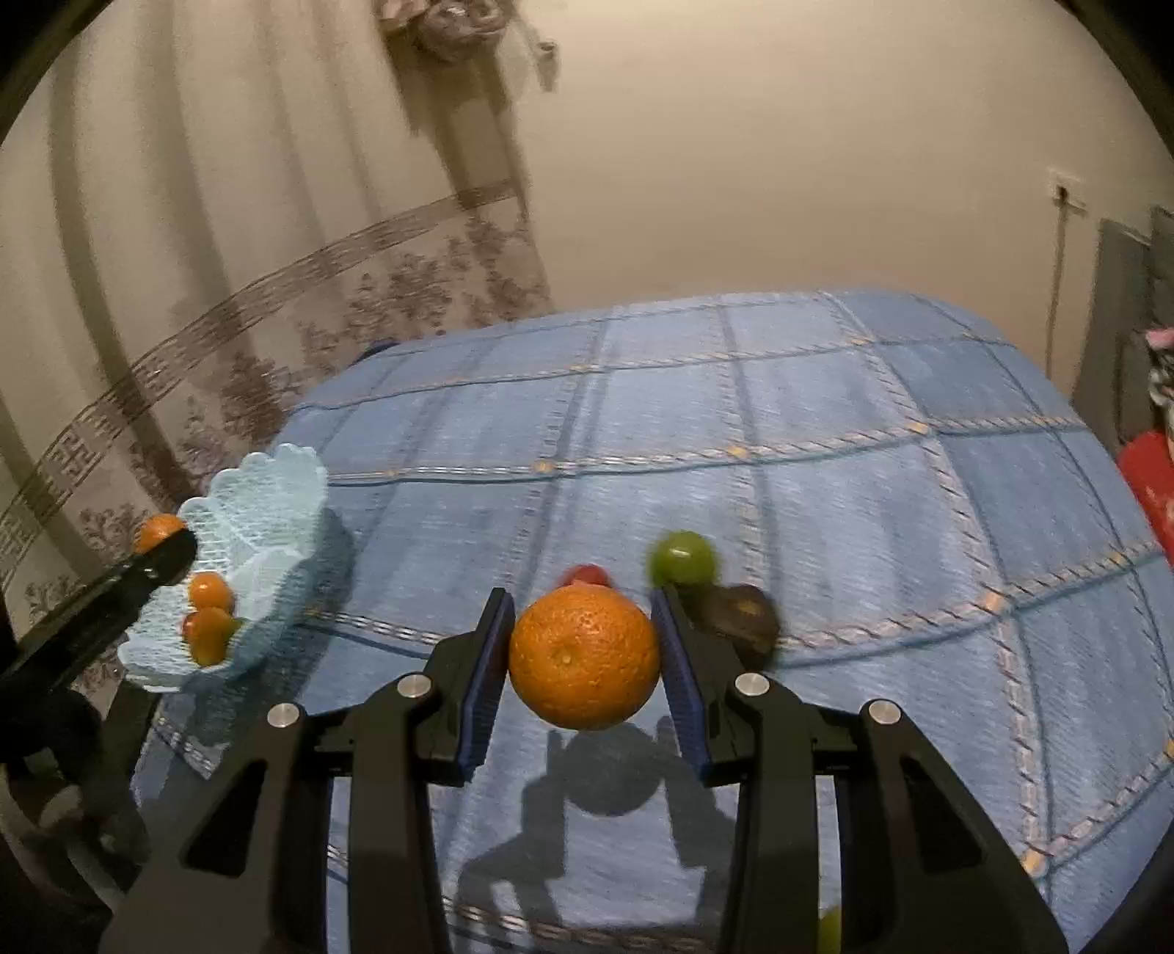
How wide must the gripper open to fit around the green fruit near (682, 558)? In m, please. 0.031 m
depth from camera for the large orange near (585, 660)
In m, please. 0.099 m
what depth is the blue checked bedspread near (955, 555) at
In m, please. 0.170 m
